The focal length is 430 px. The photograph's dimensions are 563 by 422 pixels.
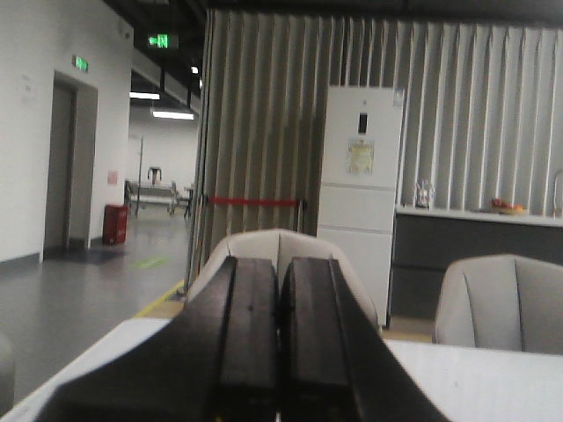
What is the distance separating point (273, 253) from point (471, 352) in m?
0.552

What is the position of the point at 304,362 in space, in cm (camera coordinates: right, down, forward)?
(0.4, 3.0, 7.6)

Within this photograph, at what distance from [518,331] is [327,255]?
497 mm

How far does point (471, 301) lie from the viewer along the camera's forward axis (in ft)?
3.477

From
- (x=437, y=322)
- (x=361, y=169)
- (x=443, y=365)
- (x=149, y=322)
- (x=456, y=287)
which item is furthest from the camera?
(x=361, y=169)

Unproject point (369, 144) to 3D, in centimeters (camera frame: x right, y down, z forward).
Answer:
(65.3, -34.9, 321.5)

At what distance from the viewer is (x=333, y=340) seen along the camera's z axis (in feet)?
0.271

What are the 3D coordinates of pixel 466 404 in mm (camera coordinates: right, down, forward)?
(267, 309, 631)

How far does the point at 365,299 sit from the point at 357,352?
1063 millimetres

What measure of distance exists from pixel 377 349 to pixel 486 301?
1124mm

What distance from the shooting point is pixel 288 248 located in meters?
1.216

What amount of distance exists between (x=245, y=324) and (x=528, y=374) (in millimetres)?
851

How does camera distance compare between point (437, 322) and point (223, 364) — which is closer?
point (223, 364)

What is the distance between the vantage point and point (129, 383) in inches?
2.64

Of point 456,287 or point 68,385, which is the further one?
point 456,287

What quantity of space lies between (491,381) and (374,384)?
0.782m

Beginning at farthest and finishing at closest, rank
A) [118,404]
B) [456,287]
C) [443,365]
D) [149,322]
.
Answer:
[456,287] → [149,322] → [443,365] → [118,404]

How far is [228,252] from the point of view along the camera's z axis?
1.165 m

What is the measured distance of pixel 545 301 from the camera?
1.068 m

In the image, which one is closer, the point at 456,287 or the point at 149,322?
the point at 149,322

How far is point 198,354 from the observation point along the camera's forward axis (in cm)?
7.6

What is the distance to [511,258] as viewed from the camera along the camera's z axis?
3.711 feet

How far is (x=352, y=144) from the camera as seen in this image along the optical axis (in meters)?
3.229
